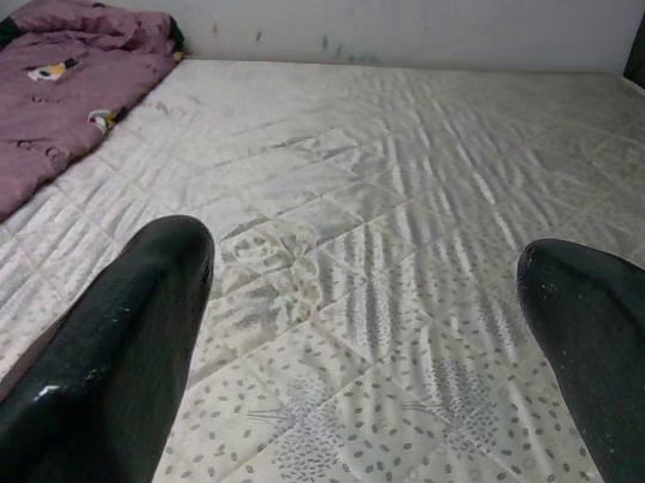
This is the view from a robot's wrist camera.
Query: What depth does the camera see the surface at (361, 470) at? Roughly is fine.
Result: 42 centimetres.
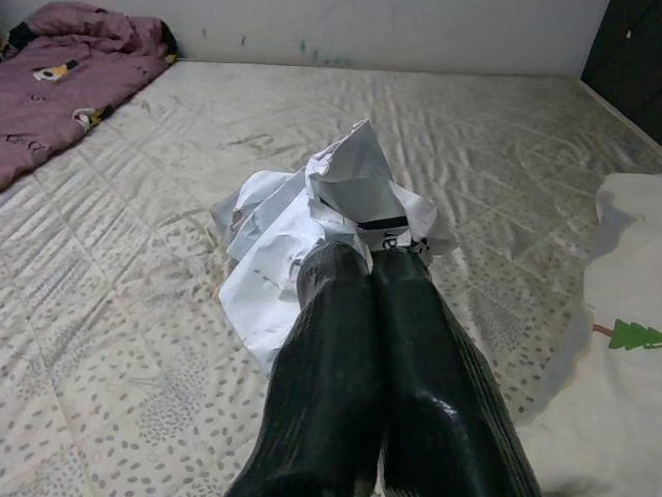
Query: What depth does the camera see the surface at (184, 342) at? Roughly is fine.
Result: 51 centimetres.
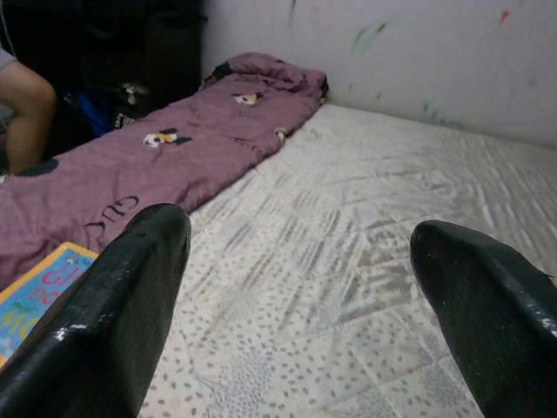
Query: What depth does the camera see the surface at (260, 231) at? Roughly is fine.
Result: 69 centimetres.
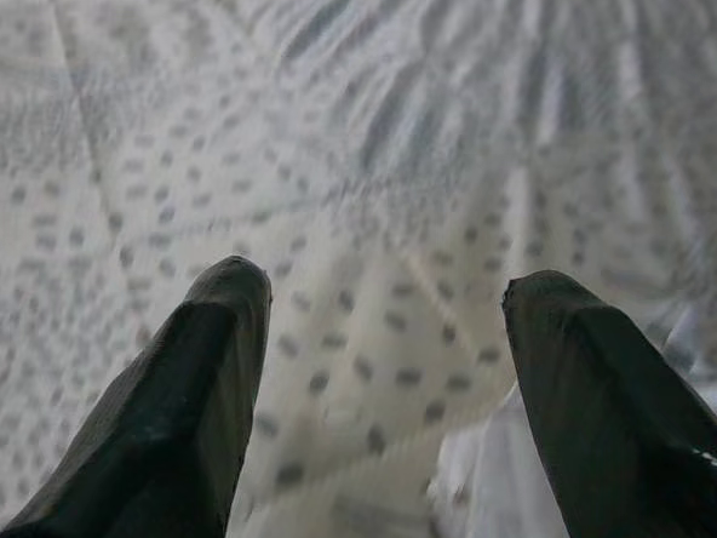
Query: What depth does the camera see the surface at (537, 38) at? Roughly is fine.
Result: 36 centimetres.
